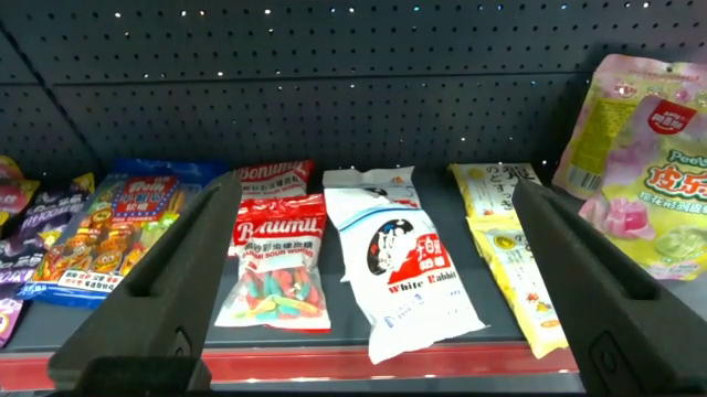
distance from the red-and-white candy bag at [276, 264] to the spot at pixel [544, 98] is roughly 0.43 metres
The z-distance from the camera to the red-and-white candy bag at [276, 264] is 0.44 metres.
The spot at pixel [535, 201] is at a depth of 0.11 metres.
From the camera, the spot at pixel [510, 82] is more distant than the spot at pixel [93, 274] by 0.07 metres.
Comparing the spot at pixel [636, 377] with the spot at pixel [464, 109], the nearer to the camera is the spot at pixel [636, 377].
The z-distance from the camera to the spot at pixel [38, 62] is 0.46 metres.
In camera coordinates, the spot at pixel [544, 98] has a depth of 0.51 metres.
